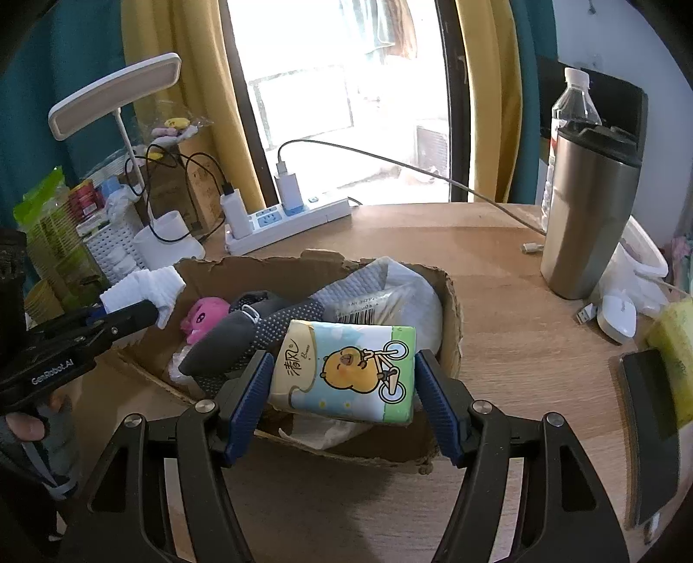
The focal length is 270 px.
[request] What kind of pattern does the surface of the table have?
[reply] The table has a light brown wood-grain pattern.
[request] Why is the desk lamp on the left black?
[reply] The desk lamp on the left is actually white, not black.
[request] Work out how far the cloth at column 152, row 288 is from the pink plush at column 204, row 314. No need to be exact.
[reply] 7 cm
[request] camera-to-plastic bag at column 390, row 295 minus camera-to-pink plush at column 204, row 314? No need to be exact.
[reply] -5 cm
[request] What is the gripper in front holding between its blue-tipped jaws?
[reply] A pack of tissues
